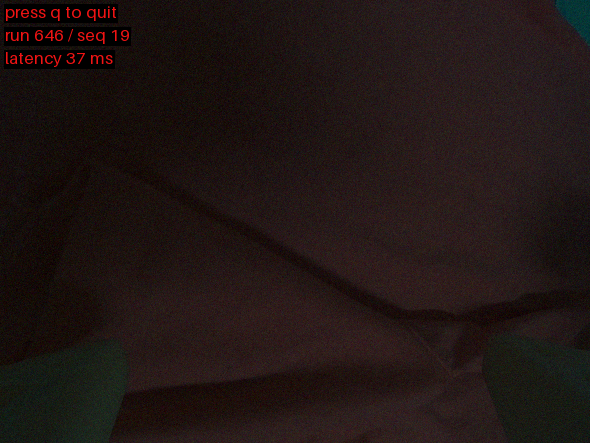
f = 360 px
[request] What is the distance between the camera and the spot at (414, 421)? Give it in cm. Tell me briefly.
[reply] 20.2 cm or so.
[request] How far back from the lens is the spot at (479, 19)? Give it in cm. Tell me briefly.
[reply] Roughly 20.8 cm.
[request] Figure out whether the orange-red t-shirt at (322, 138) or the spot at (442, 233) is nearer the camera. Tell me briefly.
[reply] It's the orange-red t-shirt at (322, 138).
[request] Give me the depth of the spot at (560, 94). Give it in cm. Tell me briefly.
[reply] The spot at (560, 94) sits about 26.7 cm away.
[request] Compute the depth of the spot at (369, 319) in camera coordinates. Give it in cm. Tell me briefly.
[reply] 17.0 cm.
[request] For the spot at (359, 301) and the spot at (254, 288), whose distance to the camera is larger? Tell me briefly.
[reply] That's the spot at (359, 301).
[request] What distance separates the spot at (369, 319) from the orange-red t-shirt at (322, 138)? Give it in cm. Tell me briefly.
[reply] Around 8.7 cm, point to point.
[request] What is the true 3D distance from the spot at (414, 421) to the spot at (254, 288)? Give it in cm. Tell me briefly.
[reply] Close to 13.5 cm.
